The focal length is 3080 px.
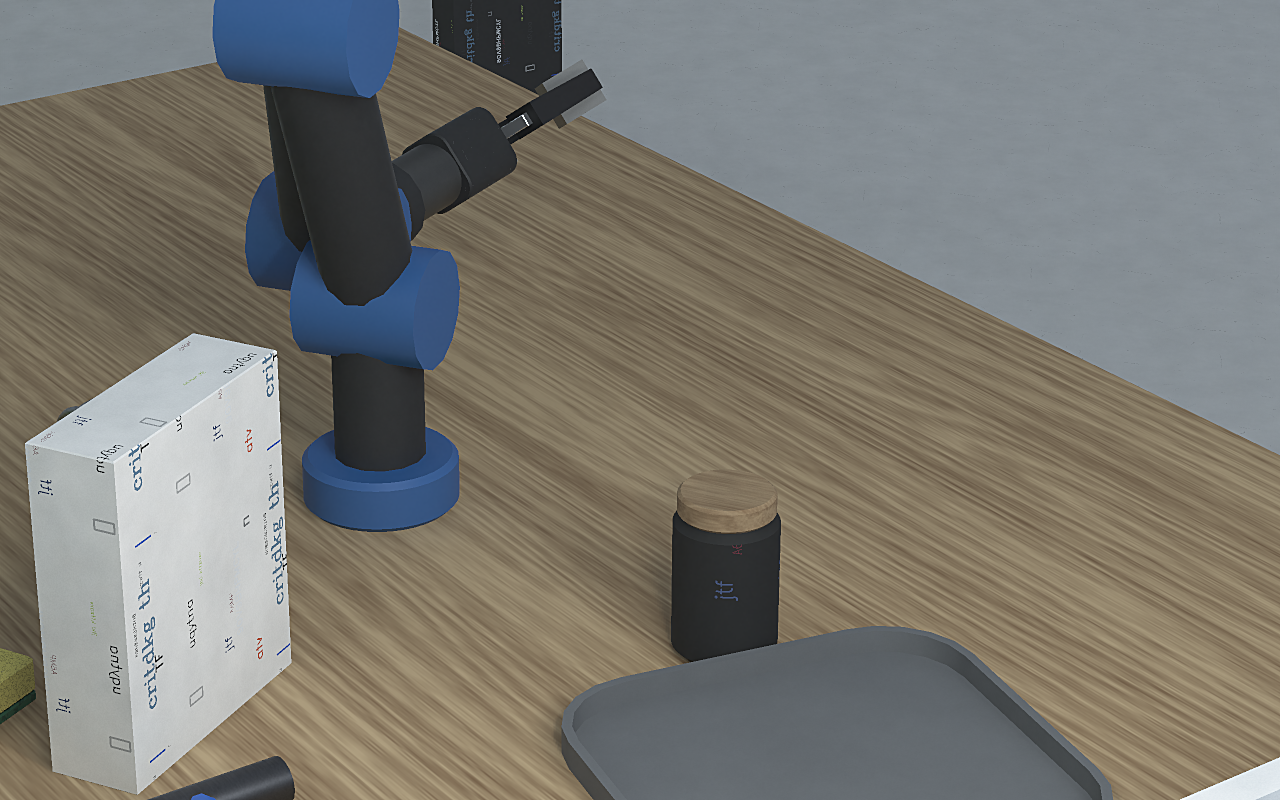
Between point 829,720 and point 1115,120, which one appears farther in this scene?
point 1115,120

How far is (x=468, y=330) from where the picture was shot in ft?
7.504

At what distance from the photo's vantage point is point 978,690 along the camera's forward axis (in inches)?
70.93

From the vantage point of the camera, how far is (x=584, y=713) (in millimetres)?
1765

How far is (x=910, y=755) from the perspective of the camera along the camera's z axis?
1.735 metres

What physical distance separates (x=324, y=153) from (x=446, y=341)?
190 mm

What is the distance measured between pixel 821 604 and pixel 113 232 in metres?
0.816

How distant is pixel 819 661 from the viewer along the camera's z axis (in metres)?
1.832

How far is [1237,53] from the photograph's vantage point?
16.269 feet

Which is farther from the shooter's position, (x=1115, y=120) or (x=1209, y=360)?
(x=1115, y=120)

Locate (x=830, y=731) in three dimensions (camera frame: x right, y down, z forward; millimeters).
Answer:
(109, 189, 1758)

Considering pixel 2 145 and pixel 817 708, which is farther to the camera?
pixel 2 145

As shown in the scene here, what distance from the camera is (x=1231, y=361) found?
151.30 inches

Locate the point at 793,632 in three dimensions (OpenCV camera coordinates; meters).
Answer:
(0.093, 0.141, 1.870)

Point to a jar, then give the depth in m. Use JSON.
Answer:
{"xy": [725, 565], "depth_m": 1.791}

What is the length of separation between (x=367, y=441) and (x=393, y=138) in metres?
0.733

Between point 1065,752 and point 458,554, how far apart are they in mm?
440

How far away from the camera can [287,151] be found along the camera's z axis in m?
1.873
